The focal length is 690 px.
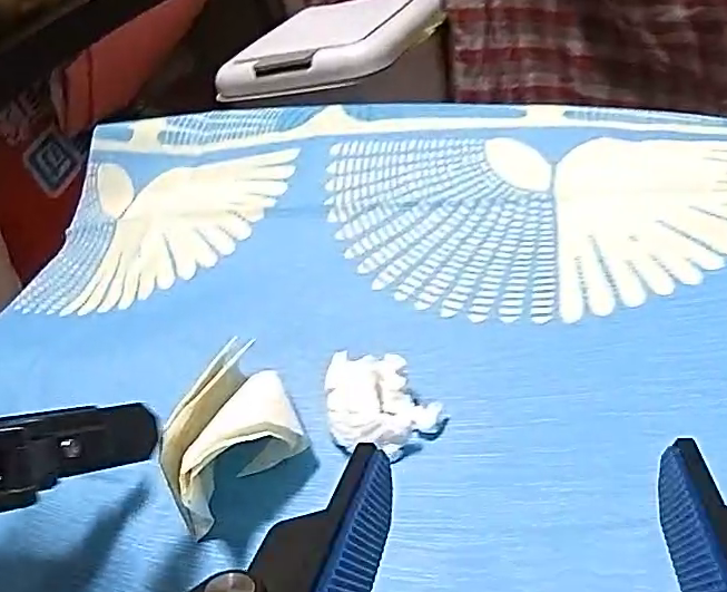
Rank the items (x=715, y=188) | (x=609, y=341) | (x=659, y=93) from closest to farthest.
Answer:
(x=609, y=341) → (x=715, y=188) → (x=659, y=93)

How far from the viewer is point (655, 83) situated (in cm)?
65.1

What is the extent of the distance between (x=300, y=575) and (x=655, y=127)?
367 mm

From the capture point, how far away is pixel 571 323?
27.8cm

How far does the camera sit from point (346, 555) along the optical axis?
3.71 inches

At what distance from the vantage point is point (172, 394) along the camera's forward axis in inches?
12.35

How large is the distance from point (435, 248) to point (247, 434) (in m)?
0.16

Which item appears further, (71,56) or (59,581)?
(71,56)

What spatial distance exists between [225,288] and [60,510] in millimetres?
152

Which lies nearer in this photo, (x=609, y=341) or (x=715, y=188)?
(x=609, y=341)

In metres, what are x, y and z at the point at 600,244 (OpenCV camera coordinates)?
(0.114, -0.025, 0.316)

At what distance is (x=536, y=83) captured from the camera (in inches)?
29.20

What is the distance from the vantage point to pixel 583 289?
0.963 feet

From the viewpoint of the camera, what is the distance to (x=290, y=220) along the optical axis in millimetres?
404

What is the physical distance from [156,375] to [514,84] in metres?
0.57

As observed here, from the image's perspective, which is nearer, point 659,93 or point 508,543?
point 508,543

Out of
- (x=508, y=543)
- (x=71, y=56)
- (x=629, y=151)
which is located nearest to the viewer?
(x=508, y=543)

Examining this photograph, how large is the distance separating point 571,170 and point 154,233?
26.5 centimetres

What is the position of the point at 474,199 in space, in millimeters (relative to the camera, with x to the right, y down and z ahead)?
(60, -53, 366)

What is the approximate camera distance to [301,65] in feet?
1.99

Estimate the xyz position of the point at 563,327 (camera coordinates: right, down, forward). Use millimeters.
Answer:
(84, 13, 278)

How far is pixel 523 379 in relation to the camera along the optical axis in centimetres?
26.2

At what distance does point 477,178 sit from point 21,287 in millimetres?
430
